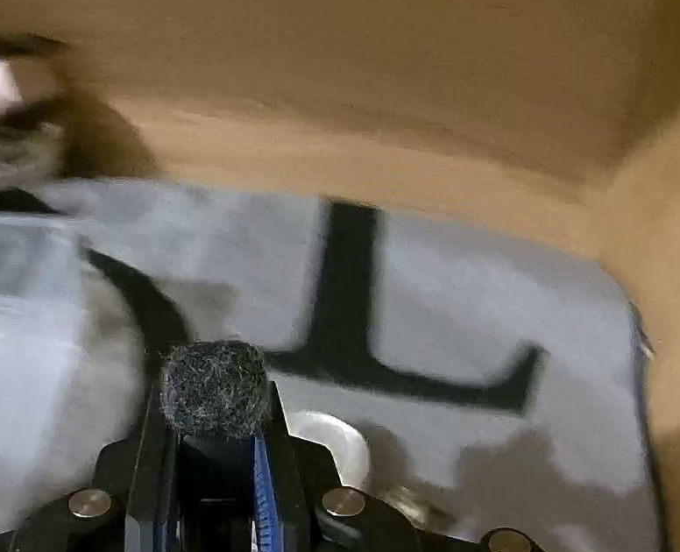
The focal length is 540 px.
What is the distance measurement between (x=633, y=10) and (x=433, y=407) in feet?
0.972

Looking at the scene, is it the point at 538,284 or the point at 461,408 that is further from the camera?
the point at 538,284

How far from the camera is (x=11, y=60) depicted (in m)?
0.303

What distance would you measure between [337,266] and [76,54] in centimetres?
25.4

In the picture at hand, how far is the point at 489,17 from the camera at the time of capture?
326 millimetres

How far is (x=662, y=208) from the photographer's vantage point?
0.305m

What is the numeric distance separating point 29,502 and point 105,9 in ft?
1.078

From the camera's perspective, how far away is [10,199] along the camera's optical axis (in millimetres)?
321

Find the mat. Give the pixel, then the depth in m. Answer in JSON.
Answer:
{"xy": [527, 475], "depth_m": 0.254}

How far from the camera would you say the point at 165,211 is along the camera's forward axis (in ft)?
1.164

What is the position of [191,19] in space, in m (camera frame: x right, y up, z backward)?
(-0.096, 0.180, -0.338)

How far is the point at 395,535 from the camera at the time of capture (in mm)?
76

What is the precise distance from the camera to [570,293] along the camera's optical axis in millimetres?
328

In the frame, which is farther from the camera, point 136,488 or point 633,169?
point 633,169

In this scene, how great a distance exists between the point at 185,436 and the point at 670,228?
1.040 ft

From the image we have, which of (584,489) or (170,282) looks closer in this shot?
(584,489)

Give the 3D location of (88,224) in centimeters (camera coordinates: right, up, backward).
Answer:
(-16.7, 3.5, -33.4)

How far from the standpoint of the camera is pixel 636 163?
1.117 ft
